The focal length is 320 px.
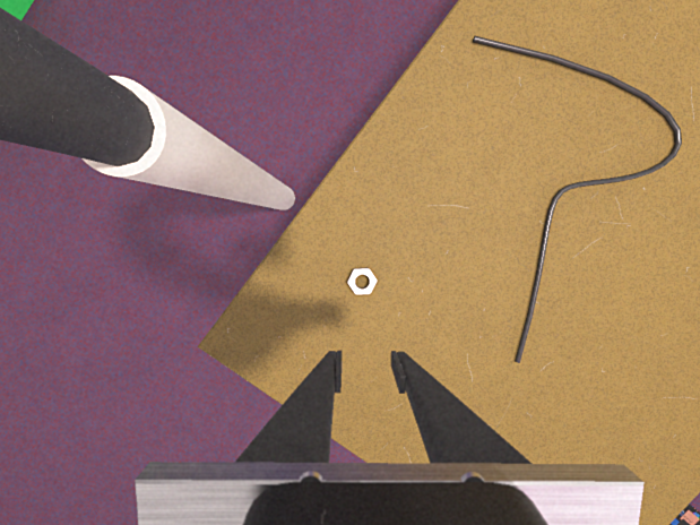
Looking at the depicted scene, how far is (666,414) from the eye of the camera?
1.238ft

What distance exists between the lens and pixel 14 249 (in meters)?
1.184

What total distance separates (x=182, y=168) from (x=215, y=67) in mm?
1015

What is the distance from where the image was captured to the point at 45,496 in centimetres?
131.4

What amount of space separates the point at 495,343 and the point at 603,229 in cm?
17.0

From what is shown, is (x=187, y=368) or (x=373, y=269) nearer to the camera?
(x=373, y=269)

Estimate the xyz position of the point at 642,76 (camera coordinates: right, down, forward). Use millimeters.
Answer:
(303, -192, 326)

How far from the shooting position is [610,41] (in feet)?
1.053

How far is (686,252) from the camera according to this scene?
0.353 metres

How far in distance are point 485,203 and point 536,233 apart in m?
0.066

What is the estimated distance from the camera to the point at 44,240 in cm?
118.4

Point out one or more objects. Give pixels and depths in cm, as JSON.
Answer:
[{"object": "nut", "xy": [365, 287], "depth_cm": 33.4}]

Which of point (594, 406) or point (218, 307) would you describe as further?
point (218, 307)

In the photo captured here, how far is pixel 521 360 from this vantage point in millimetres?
362

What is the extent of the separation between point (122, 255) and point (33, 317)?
42.4 cm

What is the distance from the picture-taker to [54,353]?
1240mm

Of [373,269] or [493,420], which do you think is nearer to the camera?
[373,269]

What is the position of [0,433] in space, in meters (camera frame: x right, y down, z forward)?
(-1.389, 0.681, 1.273)
